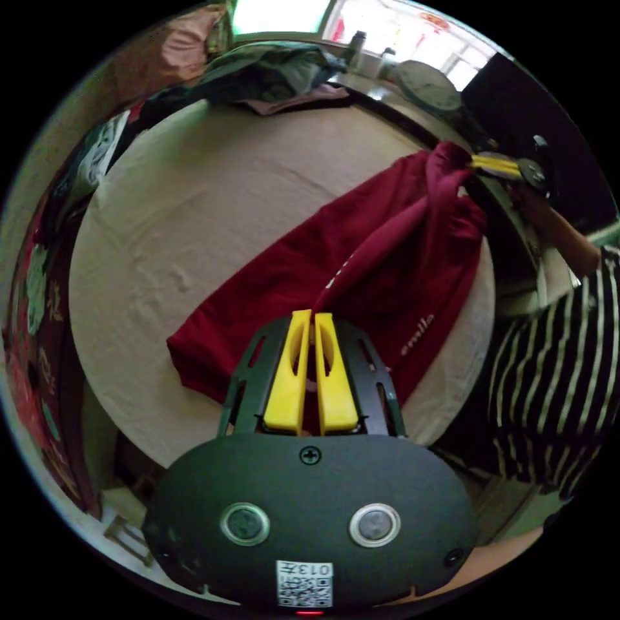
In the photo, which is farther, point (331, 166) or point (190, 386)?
point (331, 166)

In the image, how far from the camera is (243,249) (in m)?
0.204

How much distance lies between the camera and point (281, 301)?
201 millimetres

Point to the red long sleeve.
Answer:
[361,271]

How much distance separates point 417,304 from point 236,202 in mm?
287

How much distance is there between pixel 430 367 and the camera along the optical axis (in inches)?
9.29

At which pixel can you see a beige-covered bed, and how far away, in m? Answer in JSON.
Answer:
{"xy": [194, 206], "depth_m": 0.196}

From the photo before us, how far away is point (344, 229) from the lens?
0.224 metres

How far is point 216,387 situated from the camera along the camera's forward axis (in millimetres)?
171

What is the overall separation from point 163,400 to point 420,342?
0.347m

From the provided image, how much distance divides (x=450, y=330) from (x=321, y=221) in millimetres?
259

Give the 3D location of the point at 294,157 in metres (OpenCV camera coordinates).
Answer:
(-0.030, -0.261, 0.235)

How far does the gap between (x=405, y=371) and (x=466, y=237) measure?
288 millimetres

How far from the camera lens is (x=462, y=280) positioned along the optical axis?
0.257 metres

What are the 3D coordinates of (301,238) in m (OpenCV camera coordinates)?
(-0.014, -0.092, 0.210)

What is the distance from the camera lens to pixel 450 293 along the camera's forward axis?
0.244 meters

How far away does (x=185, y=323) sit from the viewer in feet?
0.542

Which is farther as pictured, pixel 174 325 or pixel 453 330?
pixel 453 330
